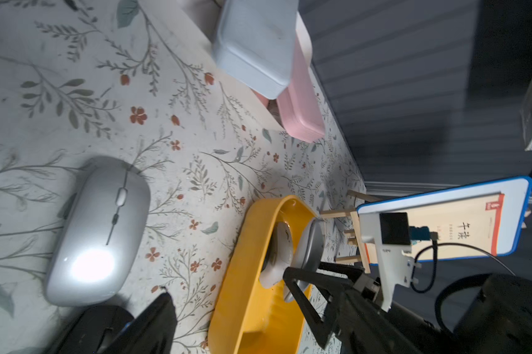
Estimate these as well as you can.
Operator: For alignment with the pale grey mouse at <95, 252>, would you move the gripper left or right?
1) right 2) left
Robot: 2
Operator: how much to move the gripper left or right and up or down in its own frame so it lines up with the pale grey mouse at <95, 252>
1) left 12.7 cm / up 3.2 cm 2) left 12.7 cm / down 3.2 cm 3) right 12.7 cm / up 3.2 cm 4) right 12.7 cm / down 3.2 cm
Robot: 2
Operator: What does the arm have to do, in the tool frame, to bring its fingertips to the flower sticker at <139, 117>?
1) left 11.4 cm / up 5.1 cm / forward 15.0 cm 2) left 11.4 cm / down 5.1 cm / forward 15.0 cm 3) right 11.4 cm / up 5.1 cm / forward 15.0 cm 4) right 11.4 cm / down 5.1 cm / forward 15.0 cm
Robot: 1
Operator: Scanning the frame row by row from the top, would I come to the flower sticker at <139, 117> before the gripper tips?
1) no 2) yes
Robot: 2
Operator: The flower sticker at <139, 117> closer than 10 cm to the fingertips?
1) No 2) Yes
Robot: 1
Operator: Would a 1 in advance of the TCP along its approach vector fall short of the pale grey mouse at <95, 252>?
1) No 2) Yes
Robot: 2
